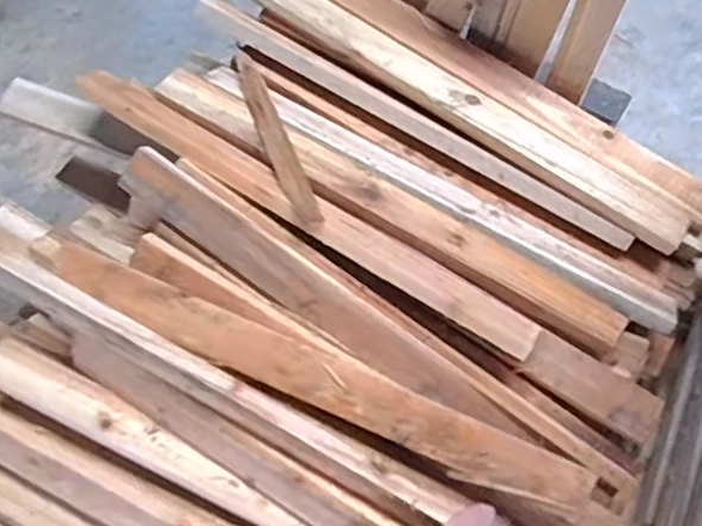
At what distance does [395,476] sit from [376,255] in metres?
0.19

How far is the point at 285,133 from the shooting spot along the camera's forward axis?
700 millimetres

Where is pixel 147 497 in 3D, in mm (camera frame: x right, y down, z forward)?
(-187, 216, 668)

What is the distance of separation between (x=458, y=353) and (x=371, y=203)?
0.16 meters

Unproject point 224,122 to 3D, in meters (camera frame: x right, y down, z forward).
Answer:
(-0.122, -0.135, 0.697)

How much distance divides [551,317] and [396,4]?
0.36 m

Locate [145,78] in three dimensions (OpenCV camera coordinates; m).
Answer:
(-0.708, -0.636, 2.501)

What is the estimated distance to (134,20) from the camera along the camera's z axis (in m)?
2.49

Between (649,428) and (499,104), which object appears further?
(499,104)

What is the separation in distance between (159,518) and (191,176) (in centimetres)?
31.1

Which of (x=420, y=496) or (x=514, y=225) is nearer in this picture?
(x=420, y=496)

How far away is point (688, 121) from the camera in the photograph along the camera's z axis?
236.2 cm

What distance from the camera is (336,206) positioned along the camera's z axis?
676 millimetres

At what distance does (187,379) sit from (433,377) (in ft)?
0.69

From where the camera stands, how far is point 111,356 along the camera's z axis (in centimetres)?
63.7

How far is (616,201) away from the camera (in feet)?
2.25

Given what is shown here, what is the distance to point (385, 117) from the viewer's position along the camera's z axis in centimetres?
73.0

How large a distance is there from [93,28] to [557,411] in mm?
2298

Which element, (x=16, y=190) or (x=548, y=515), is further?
(x=16, y=190)

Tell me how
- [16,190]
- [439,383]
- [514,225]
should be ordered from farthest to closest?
[16,190] → [514,225] → [439,383]

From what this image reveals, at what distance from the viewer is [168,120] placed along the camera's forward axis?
0.69m

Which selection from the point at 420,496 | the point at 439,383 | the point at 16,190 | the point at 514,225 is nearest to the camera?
the point at 420,496

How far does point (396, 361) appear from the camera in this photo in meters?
0.64
